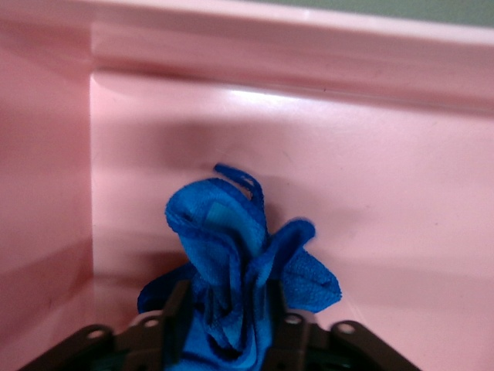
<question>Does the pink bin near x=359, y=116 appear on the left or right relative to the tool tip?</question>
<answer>I'm going with right.</answer>
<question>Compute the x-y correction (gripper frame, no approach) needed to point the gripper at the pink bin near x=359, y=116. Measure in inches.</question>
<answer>Move the gripper 3.0 in right and 3.9 in up.</answer>
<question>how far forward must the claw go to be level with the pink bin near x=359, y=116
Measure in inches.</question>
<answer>0.9 in more.</answer>
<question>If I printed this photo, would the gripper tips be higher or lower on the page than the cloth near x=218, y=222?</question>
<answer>In the photo, the gripper tips appear lower than the cloth near x=218, y=222.</answer>
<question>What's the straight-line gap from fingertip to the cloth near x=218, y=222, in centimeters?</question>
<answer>Distance is 4.2 cm.</answer>
